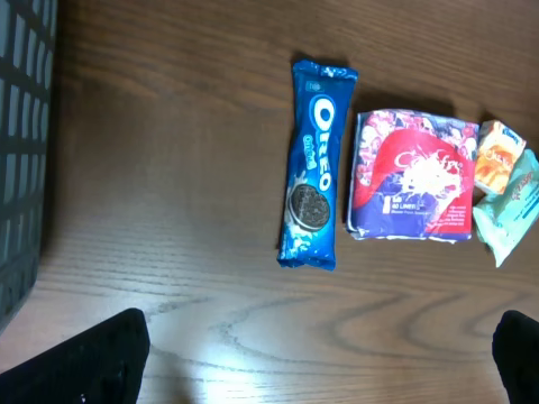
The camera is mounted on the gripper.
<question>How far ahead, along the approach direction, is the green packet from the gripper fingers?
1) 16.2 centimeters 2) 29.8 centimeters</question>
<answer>2)</answer>
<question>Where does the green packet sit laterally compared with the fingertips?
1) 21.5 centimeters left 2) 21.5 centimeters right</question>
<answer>2)</answer>
